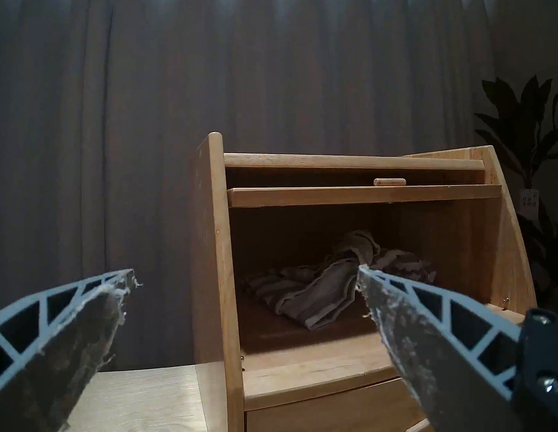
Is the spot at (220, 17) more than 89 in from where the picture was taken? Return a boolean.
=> false
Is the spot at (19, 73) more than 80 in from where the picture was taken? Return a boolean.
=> false
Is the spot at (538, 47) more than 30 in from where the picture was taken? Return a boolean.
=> true
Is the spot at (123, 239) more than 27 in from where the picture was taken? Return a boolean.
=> true
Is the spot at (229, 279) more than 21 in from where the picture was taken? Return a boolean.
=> false
